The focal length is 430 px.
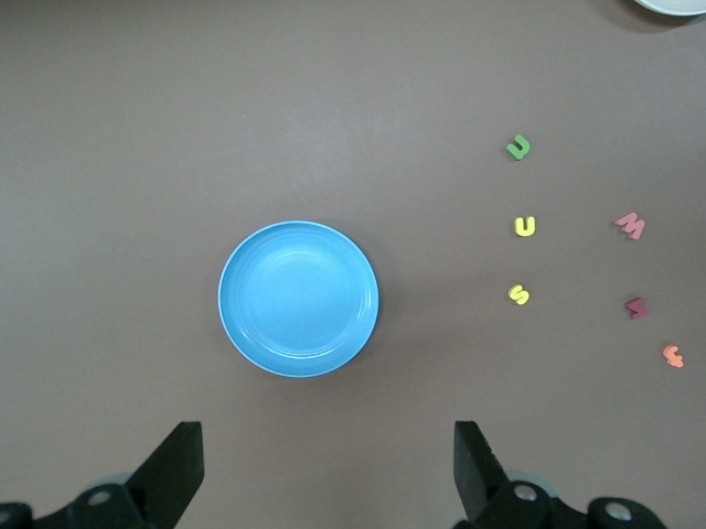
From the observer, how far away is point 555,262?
21.69 inches

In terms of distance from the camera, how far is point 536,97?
52.2 centimetres

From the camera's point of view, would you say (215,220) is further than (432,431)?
No

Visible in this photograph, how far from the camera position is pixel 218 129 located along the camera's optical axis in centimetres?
52.1

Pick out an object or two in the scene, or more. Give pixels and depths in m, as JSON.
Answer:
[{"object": "blue plate", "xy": [299, 299], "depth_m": 0.545}]

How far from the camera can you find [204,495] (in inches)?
23.14

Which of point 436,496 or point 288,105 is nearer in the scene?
point 288,105

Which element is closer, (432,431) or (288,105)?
(288,105)

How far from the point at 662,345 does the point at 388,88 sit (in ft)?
1.624

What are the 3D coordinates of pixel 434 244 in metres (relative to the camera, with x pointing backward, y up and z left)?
(-0.545, 0.032, -0.099)

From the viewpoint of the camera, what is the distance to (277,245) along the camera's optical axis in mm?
532

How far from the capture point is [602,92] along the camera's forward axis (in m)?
0.523

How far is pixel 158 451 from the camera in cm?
12.7

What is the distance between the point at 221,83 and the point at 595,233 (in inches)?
19.85

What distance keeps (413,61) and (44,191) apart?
482 mm

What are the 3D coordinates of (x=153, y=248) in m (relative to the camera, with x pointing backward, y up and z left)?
(-0.540, 0.026, 0.257)

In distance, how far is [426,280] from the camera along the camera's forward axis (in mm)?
551

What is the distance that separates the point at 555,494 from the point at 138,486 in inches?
25.38
